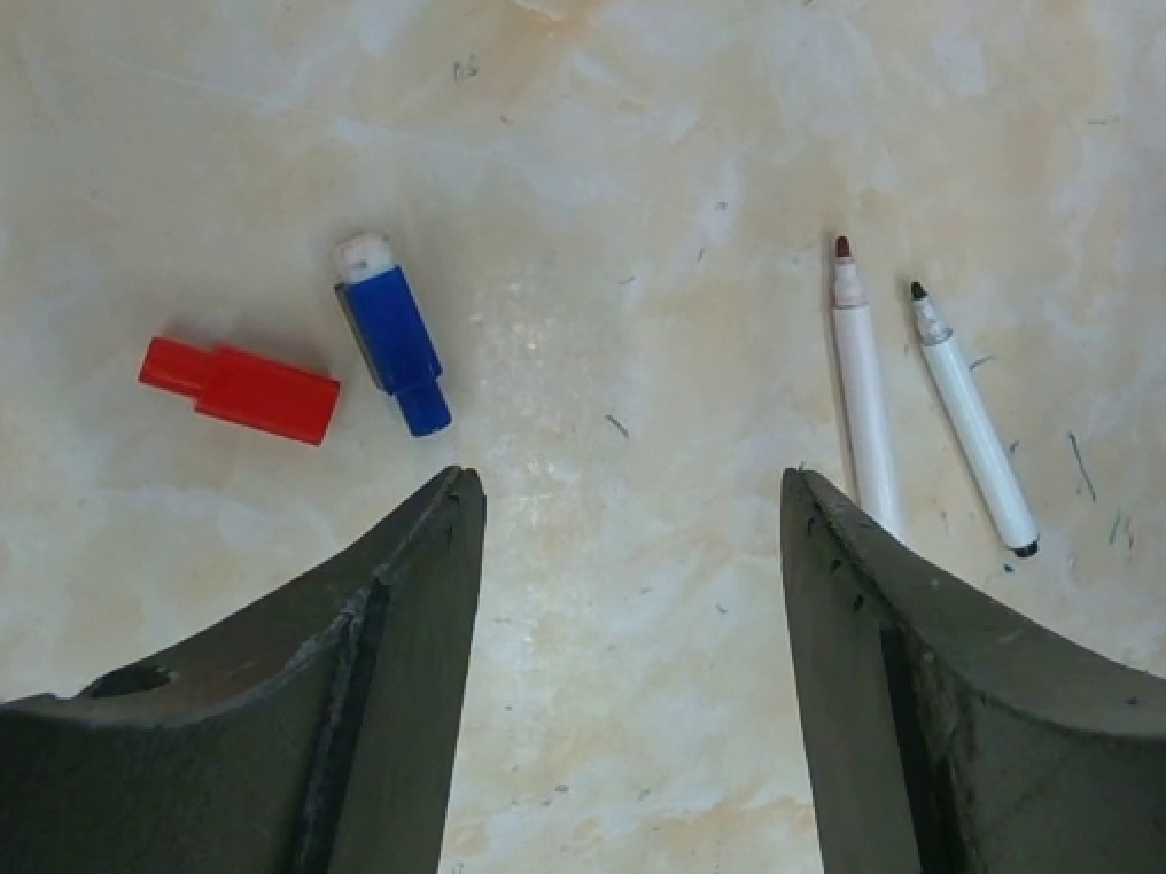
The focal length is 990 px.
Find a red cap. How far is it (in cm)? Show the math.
Position in the image: (244, 388)
Opposite edges: (143, 360), (334, 412)
Span in pixels = √((334 - 143)² + (412 - 360)²) = 198 px
Real span ≈ 3.5 cm
Depth = focal length × real span / span in pixels = 990 × 3.5 / 198 = 17.5 cm
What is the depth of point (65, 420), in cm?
17.7
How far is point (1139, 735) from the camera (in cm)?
4.4
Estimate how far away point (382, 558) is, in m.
0.10
